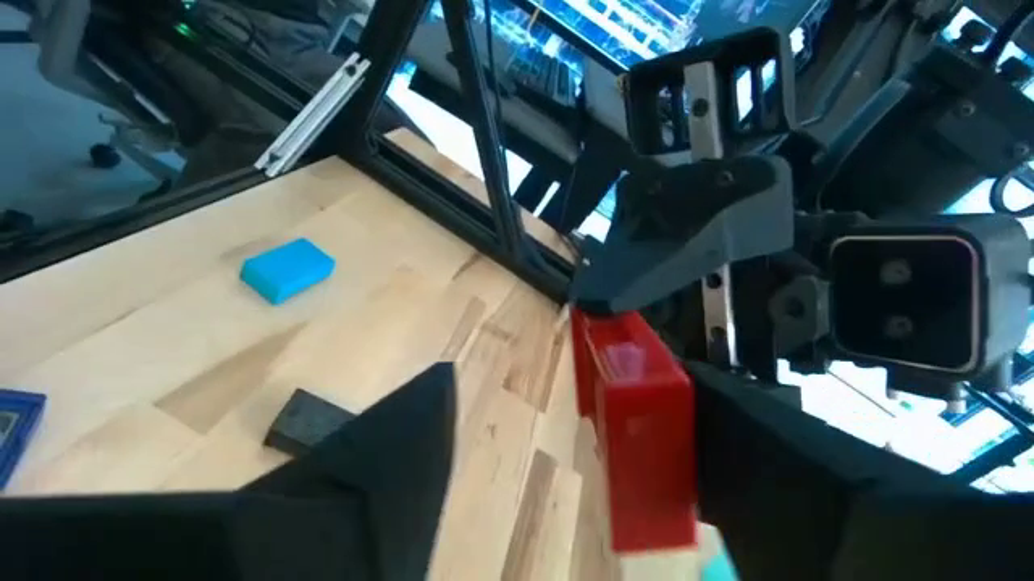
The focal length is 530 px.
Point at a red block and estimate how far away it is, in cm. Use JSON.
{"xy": [634, 381], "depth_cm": 8.8}
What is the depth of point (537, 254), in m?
0.60
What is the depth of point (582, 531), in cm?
36.7
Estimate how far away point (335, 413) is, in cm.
31.0
